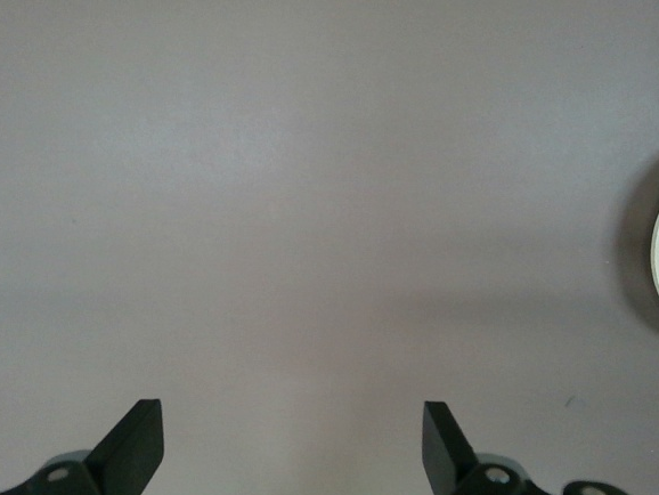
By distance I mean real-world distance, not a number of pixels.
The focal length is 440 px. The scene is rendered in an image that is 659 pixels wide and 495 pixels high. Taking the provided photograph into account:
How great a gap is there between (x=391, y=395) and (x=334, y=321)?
137 mm

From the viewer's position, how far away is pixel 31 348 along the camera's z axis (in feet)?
2.14

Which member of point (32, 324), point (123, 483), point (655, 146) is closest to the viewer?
point (123, 483)

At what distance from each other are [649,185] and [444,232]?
26.6 centimetres

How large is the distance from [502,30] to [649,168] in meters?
0.26

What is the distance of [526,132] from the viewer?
0.57m

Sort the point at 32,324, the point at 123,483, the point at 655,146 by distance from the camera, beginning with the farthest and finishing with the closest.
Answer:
the point at 32,324 > the point at 655,146 > the point at 123,483

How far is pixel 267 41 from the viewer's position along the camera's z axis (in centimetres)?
57.4

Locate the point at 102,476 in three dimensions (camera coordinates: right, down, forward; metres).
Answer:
(-0.060, 0.060, 0.112)

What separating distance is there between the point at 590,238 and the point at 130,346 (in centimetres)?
66.0

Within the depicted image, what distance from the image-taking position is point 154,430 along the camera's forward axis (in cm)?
14.4

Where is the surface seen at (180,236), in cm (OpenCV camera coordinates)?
(-20.9, -1.5, 61.5)

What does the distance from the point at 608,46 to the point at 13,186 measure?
32.00 inches

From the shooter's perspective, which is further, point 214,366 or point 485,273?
point 214,366

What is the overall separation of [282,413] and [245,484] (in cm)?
13.4

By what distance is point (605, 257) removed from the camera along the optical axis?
590 millimetres

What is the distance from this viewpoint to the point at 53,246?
0.63 m

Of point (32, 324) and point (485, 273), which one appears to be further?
point (32, 324)

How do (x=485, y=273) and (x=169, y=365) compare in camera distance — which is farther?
(x=169, y=365)

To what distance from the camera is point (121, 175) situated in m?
0.61

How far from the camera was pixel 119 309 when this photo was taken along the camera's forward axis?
63.6cm

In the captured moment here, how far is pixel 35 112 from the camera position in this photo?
0.60 meters

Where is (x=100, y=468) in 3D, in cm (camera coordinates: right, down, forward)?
(-6.0, 5.8, 11.2)
